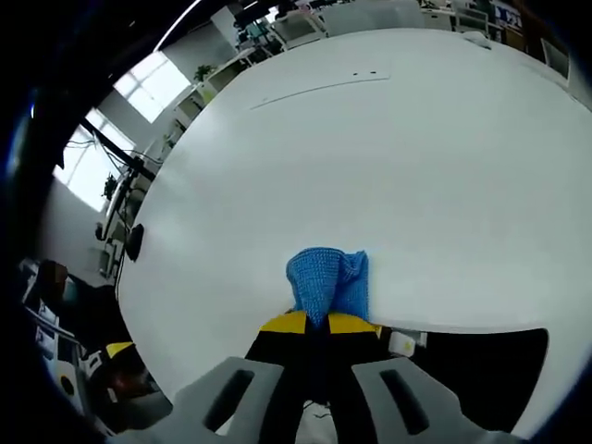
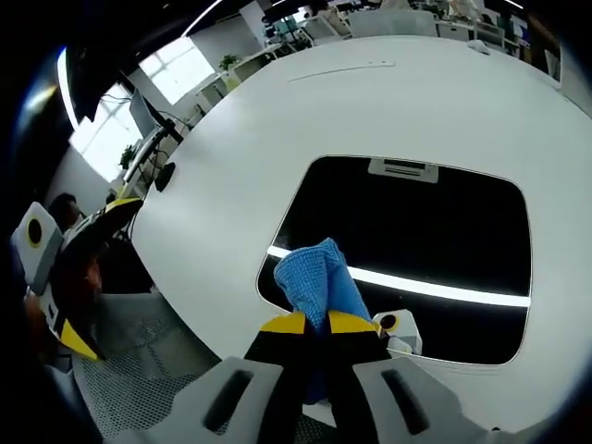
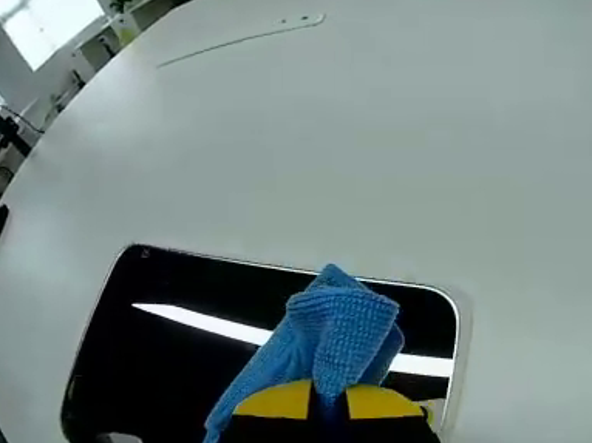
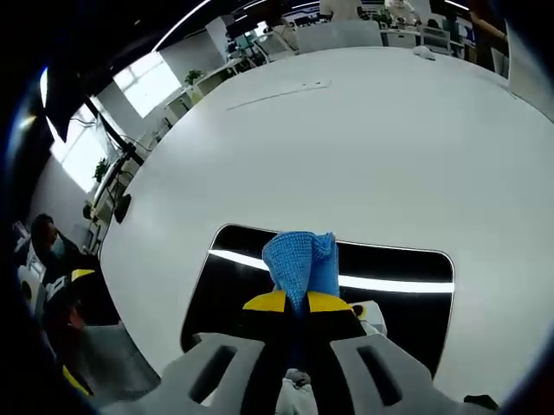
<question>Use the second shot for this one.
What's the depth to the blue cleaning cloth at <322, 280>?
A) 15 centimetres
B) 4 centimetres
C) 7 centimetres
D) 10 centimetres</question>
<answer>D</answer>
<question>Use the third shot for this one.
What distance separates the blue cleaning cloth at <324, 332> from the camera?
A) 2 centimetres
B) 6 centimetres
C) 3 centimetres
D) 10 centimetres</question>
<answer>D</answer>
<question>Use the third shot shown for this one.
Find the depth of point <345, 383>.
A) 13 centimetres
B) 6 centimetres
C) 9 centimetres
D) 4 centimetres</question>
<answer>C</answer>
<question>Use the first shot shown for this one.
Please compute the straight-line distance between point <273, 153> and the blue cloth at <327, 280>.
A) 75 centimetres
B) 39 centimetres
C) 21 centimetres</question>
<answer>C</answer>
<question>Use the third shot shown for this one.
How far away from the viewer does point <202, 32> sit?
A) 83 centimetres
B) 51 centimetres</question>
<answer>B</answer>
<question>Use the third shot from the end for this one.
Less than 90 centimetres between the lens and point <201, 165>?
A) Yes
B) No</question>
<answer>A</answer>
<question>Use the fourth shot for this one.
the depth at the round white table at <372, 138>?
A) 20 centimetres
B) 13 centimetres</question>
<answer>A</answer>
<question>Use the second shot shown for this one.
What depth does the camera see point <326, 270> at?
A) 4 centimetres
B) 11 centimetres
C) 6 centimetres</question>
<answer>B</answer>
